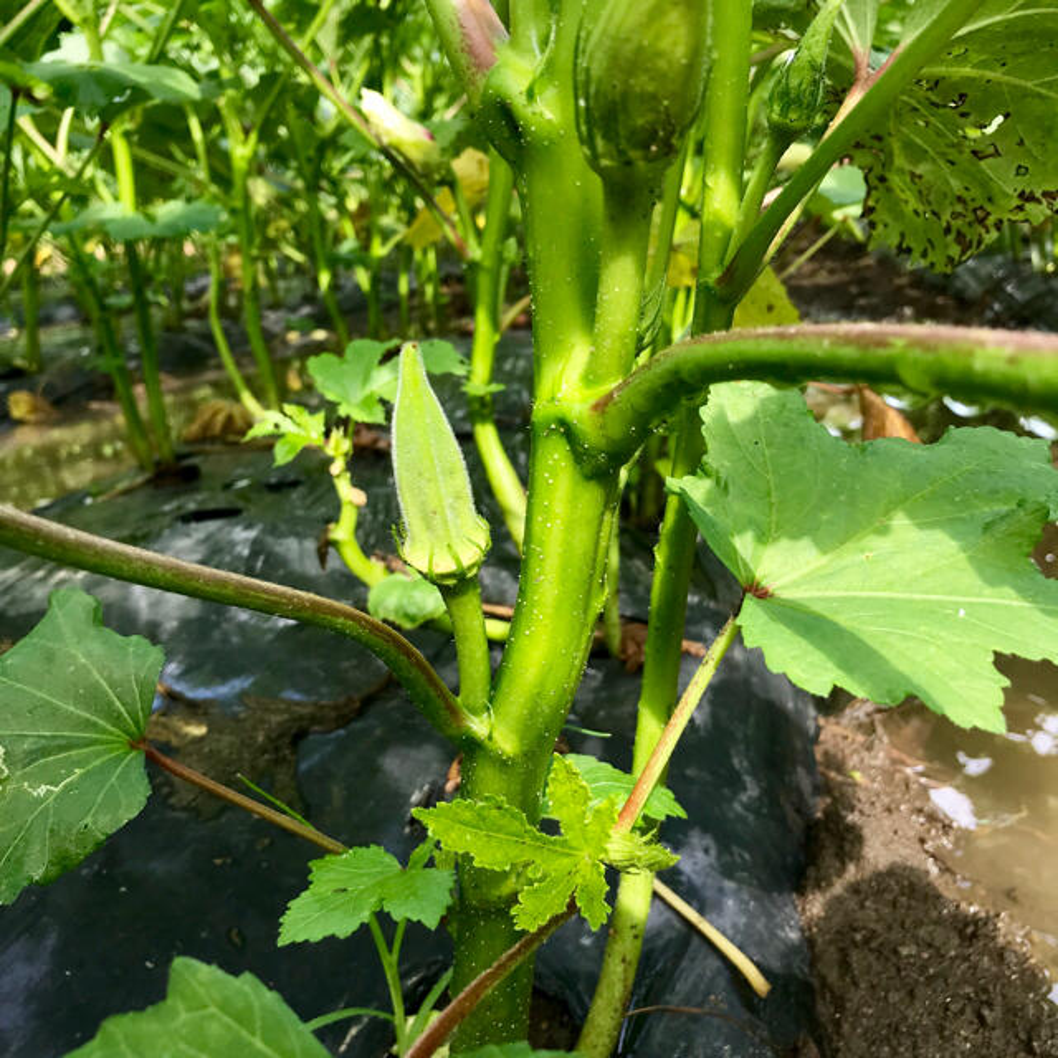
the reddish brown stem at (238,799) camera depth ... 32.3 cm
true length of the young okra pod at (432,483) ... 6.7 cm
the reddish brown stem at (238,799) measured width ... 0.4 cm
the young okra pod at (432,483) grasp width ... 2.0 cm
more remote of the young okra pod at (432,483) and the okra leaf at (205,1020) ... The young okra pod
